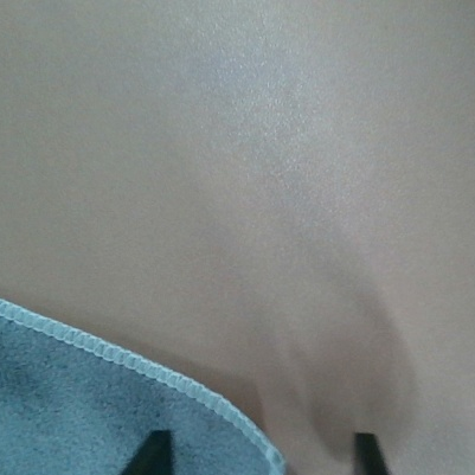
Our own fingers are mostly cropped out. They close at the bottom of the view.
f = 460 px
Q: Would the tool's pointing direction hit within 5cm of the towel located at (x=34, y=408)?
A: Nope
Q: How far is the towel from me, looking through this camera? Tell me briefly.
A: About 16.1cm from the camera.
